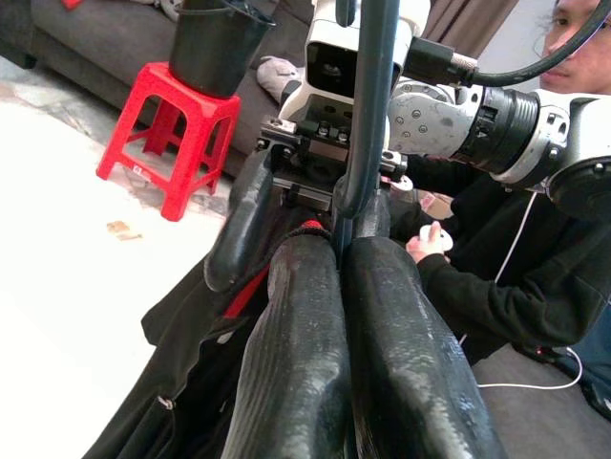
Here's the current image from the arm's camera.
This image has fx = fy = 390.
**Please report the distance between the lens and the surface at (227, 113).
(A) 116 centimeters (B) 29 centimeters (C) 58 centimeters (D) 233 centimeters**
(A) 116 centimeters

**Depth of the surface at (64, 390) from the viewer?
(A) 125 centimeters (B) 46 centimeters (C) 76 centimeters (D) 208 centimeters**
(C) 76 centimeters

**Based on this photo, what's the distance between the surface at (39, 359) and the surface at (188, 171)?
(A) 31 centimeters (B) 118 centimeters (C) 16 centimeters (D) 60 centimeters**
(D) 60 centimeters

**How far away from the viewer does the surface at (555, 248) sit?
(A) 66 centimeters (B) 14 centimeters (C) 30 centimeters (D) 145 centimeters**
(A) 66 centimeters

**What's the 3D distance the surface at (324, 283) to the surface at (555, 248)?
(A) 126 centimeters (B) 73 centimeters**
(B) 73 centimeters

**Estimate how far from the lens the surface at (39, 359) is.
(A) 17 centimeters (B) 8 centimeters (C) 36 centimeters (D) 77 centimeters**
(D) 77 centimeters

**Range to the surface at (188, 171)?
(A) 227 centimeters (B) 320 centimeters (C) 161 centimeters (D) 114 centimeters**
(D) 114 centimeters

